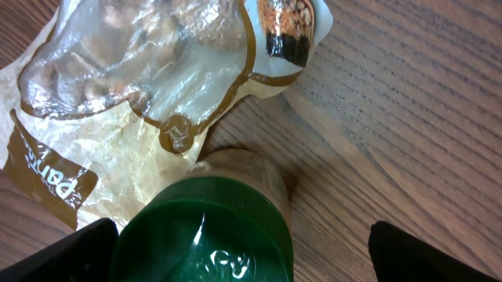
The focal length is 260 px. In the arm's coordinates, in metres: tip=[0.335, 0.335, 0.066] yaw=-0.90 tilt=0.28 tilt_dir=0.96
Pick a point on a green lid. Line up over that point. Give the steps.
Green lid: pixel (208, 234)
Spot straight below the gripper: (248, 233)
Offset right in the image ≈ -0.012 m
Offset up in the image ≈ 0.006 m
Image right, in the arm's axes = (cos(yaw), sin(yaw)) = (cos(-0.90), sin(-0.90)) = (0.622, -0.783)
Image up, in the arm's axes = (-sin(yaw), cos(yaw)) = (0.783, 0.622)
Move = offset right · image right + offset up · image up = -0.012 · (0.622, -0.783) + 0.006 · (0.783, 0.622) = (-0.003, 0.013) m
New position = tip + move = (0.335, 0.335) + (-0.003, 0.013) = (0.332, 0.348) m
Length of the move = √((-0.003)² + 0.013²) = 0.013 m
Lined up already (within 0.02 m)? 0.013 < 0.02, so yes
